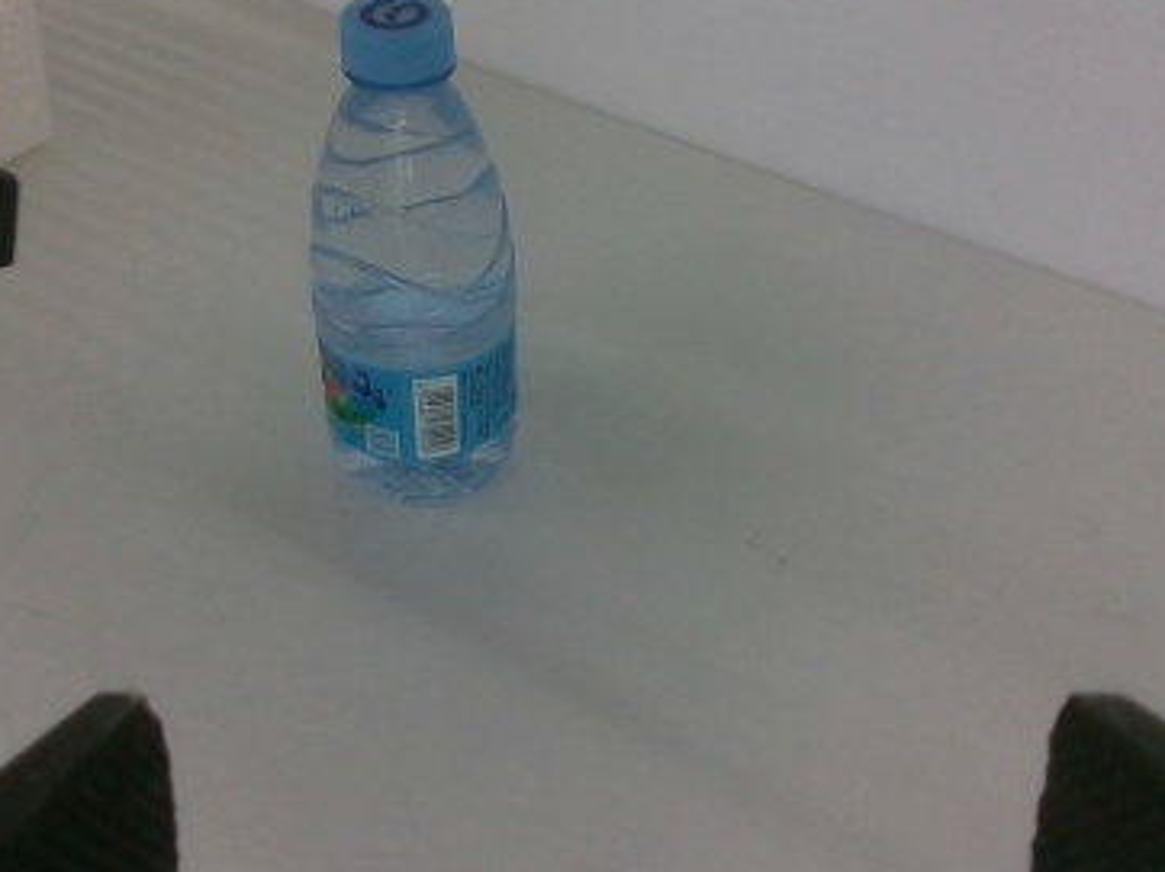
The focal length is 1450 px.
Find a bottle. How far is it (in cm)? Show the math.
Location: (410, 204)
Endpoints: (313, 249), (509, 243)
Size in the image = sqrt((509 - 313)**2 + (249 - 243)**2) = 196 px
Physical size ~ 5.7 cm
Depth = focal length * physical size / size in the image = 1450 * 5.7 / 196 = 42.2 cm
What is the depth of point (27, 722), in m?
0.432
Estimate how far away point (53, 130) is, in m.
0.693
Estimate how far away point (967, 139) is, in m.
0.593
